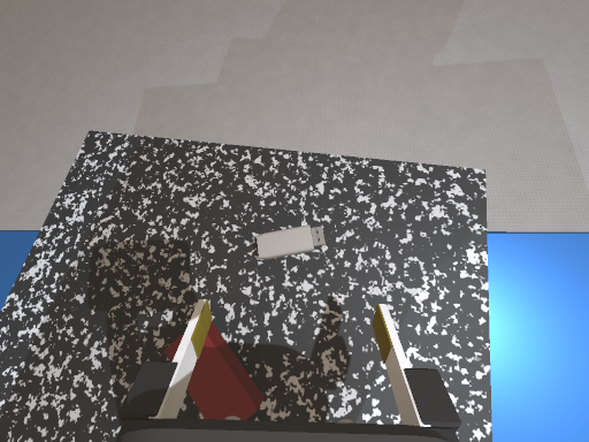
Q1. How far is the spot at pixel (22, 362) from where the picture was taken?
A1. 7.7 inches, roughly.

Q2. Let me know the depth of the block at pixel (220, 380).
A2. 6.2 inches or so.

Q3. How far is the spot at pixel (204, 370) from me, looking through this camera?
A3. Looks like 6.3 inches.

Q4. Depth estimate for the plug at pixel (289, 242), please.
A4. I'd say 7.3 inches.

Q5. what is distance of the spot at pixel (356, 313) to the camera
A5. About 6.9 inches.

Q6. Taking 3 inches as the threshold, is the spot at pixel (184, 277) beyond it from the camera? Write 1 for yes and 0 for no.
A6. 1

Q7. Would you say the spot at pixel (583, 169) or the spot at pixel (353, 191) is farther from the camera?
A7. My answer is the spot at pixel (583, 169).

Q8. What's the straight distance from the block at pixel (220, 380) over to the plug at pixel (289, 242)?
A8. Around 3.9 inches, point to point.

